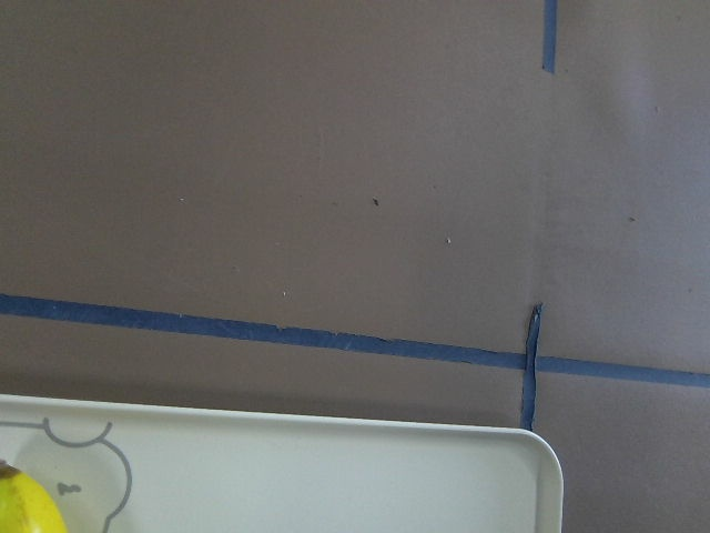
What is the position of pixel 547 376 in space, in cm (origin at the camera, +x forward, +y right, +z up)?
(34.1, 12.7, -7.1)

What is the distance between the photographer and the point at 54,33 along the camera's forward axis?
27.7cm

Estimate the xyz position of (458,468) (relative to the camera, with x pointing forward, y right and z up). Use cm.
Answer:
(31.4, 6.3, -12.1)

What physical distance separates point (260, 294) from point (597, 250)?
0.777ft

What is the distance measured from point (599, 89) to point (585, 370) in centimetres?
20.4

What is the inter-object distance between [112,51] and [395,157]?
172 millimetres

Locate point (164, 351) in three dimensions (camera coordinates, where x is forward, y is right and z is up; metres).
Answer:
(0.276, -0.102, -0.044)

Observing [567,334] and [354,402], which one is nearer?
[354,402]

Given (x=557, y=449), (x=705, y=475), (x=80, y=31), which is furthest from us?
(x=705, y=475)

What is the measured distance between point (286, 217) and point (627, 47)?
0.974ft

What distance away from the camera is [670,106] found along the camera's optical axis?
397 mm

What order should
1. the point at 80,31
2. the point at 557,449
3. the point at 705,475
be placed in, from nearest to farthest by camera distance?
1. the point at 80,31
2. the point at 557,449
3. the point at 705,475

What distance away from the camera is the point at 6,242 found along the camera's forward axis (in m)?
0.26

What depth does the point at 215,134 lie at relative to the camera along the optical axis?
0.972 feet

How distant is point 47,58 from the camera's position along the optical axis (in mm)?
275

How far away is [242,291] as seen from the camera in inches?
11.46

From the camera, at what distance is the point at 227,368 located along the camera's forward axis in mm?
284

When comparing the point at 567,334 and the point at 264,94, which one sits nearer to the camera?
the point at 264,94

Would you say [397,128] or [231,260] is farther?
[397,128]

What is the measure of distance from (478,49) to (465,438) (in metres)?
0.26

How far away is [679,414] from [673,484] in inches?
1.91

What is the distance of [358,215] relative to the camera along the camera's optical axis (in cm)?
31.6

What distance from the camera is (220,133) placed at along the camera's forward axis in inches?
11.69
